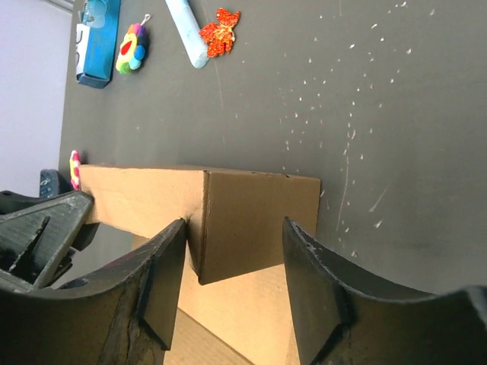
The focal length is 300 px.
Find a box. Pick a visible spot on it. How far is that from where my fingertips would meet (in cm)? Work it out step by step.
Where the fingertips would meet: pixel (235, 225), depth: about 14.9 cm
Box: pixel (233, 209), depth: about 14.4 cm
Ahead = object depth - fingertip depth = 14.4 - 14.9 = -0.5 cm
Right of the fingertips: about -0.1 cm
Down from the fingertips: about -0.8 cm
Distance = sqrt(ahead^2 + right^2 + down^2) = sqrt((-0.5)^2 + (-0.1)^2 + (-0.8)^2) = 0.9 cm
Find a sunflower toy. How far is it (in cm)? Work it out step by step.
Position in the image: (134, 45)
Edges: (126, 74), (140, 22)
Size in pixels = sqrt((140 - 126)^2 + (74 - 22)^2) = 54 px
Real size: about 7.1 cm
Distance from the camera = focal length * real size / size in pixels = 300 * 7.1 / 54 = 39.4 cm
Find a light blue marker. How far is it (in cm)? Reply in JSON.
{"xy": [188, 28], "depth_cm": 30.3}
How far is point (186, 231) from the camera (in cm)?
13.8
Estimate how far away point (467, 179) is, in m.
0.139
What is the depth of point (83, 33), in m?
0.475
